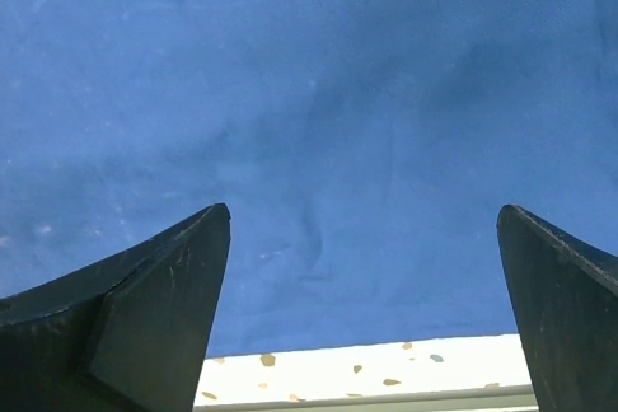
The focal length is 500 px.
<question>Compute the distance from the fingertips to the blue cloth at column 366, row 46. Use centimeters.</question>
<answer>9.2 centimeters</answer>
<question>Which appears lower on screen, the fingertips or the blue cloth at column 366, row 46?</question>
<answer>the fingertips</answer>
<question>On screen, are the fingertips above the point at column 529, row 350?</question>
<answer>yes</answer>
